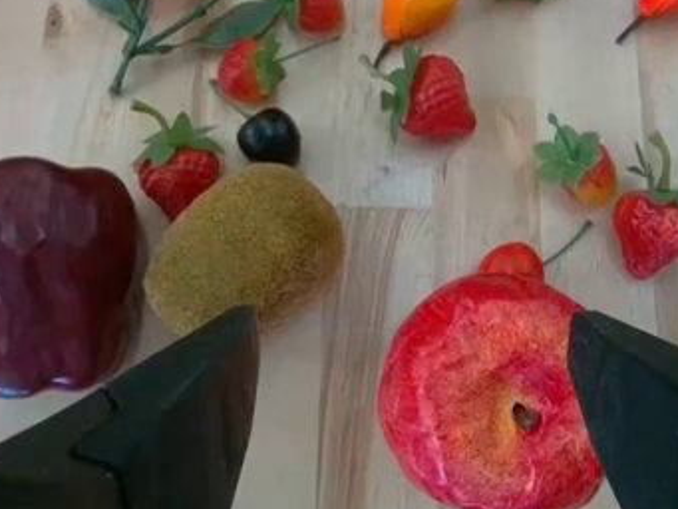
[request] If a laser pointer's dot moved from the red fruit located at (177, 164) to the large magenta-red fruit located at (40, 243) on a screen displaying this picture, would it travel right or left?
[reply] left
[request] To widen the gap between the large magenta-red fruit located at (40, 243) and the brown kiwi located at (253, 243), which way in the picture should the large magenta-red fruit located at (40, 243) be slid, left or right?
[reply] left
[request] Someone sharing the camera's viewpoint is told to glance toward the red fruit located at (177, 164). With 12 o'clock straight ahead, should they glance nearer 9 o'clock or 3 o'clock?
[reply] 9 o'clock
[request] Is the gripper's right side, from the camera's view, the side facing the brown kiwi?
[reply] no
